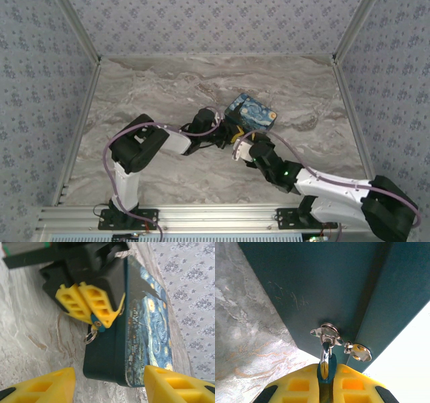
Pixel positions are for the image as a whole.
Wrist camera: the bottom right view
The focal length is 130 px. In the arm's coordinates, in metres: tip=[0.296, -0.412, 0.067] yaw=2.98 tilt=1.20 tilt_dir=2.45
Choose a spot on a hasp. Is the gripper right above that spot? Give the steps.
Hasp: pixel (325, 333)
Where the gripper would land: (270, 345)
Error right in the picture ≈ 0.019 m
Error up in the picture ≈ 0.017 m
Picture right, in the arm's axes = (cos(yaw), sin(yaw)) = (cos(2.98), sin(2.98)) = (-0.987, 0.161)
Picture up, in the arm's axes = (-sin(yaw), cos(yaw)) = (-0.161, -0.987)
Move = error right * picture right + error up * picture up = 0.019 * (-0.987, 0.161) + 0.017 * (-0.161, -0.987) = (-0.021, -0.014) m
New position = tip + move = (0.296, -0.412) + (-0.021, -0.014) = (0.275, -0.426) m
Distance to move = sqrt((-0.021)^2 + (-0.014)^2) = 0.025 m
Lined up (within 0.02 m)? 0.025 >= 0.02, so no
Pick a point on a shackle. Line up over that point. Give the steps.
Shackle: pixel (325, 357)
Where the gripper would land: (270, 345)
Error right in the picture ≈ 0.004 m
Error up in the picture ≈ 0.016 m, ignoring height (the point only appears below the landing spot because of the viewpoint)
Picture right, in the arm's axes = (cos(yaw), sin(yaw)) = (cos(2.98), sin(2.98)) = (-0.987, 0.161)
Picture up, in the arm's axes = (-sin(yaw), cos(yaw)) = (-0.161, -0.987)
Move = error right * picture right + error up * picture up = 0.004 * (-0.987, 0.161) + 0.016 * (-0.161, -0.987) = (-0.007, -0.015) m
New position = tip + move = (0.296, -0.412) + (-0.007, -0.015) = (0.289, -0.427) m
Distance to move = sqrt((-0.007)^2 + (-0.015)^2) = 0.017 m
Already lined up (within 0.02 m)? 0.017 < 0.02, so yes
